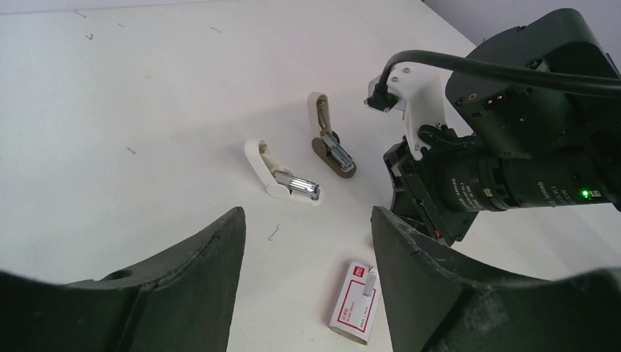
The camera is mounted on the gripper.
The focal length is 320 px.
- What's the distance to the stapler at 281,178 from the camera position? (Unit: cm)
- The stapler at 281,178 appears at a camera distance of 34.7 cm.
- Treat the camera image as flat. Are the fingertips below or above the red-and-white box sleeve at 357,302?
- The fingertips appear above the red-and-white box sleeve at 357,302 in the camera image.
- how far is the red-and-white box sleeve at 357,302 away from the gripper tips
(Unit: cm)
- The distance separating the red-and-white box sleeve at 357,302 from the fingertips is 17.9 cm.
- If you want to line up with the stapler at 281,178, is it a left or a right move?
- Compared with the jaws, the stapler at 281,178 is off to the left.
